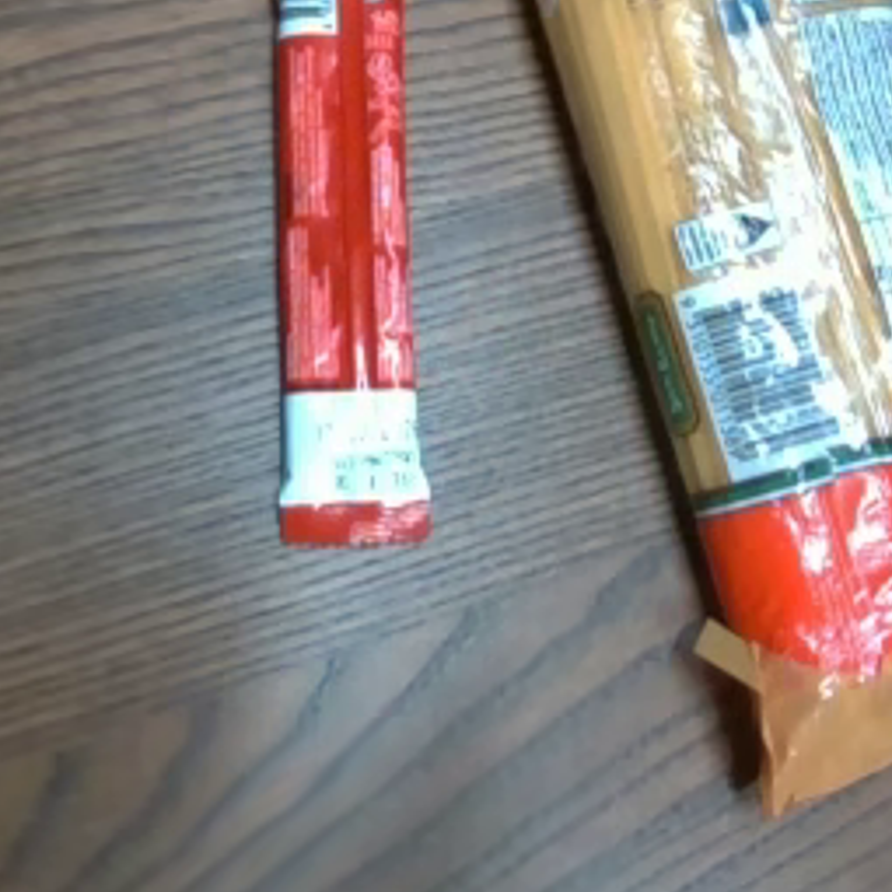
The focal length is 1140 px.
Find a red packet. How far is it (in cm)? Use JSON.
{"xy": [358, 491], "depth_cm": 25.0}
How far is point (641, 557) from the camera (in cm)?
26.5
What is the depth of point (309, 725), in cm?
25.0
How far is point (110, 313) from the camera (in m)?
0.253
